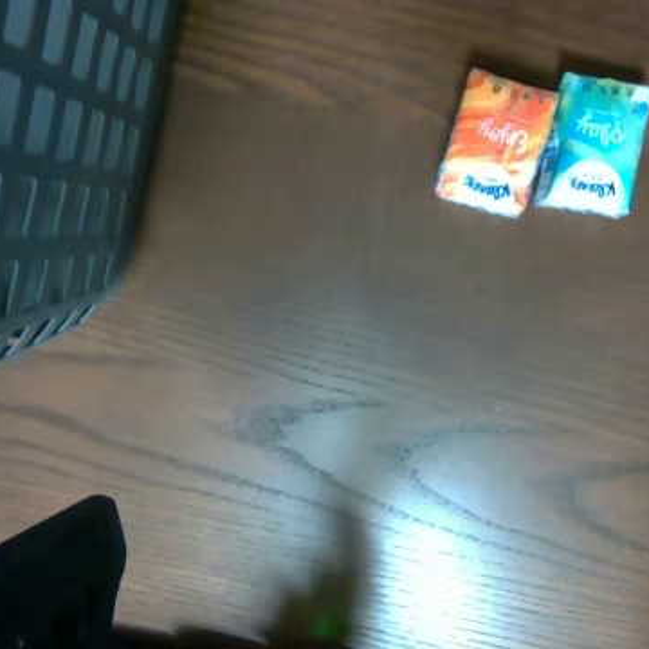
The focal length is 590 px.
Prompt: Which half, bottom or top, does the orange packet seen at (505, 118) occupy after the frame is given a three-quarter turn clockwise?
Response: Top

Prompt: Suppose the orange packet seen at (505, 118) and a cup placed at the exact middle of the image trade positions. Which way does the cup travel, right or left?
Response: Right

